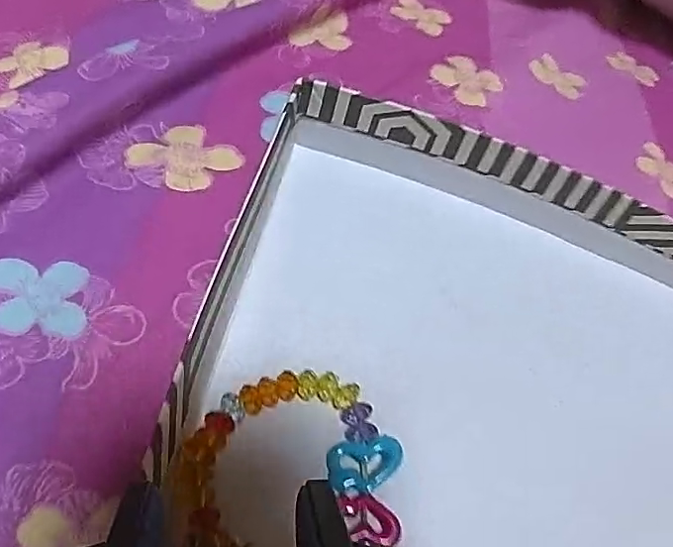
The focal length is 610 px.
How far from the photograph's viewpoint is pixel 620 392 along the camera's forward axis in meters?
0.228

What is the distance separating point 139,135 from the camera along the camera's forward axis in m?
0.244

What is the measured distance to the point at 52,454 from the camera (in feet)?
0.552

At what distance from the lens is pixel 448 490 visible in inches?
7.48

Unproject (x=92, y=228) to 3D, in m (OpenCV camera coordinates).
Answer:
(-0.091, -0.018, 0.216)

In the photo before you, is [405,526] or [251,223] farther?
[251,223]

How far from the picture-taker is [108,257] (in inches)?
8.29

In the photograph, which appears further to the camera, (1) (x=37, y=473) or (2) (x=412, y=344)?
(2) (x=412, y=344)

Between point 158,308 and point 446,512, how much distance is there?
0.120m

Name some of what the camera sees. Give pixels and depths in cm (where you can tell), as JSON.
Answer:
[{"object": "beaded bracelet", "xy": [233, 461]}, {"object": "striped box", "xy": [609, 203], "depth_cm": 24.1}]

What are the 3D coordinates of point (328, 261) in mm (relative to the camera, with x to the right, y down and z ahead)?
(-3, -5, 227)

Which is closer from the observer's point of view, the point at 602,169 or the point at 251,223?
the point at 251,223

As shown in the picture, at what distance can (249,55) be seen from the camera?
0.929 feet

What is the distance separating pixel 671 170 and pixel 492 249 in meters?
0.171

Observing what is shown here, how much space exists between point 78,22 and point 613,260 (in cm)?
29.1

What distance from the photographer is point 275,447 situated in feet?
0.603

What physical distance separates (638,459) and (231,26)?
0.258 metres

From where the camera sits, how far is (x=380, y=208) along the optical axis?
0.808ft
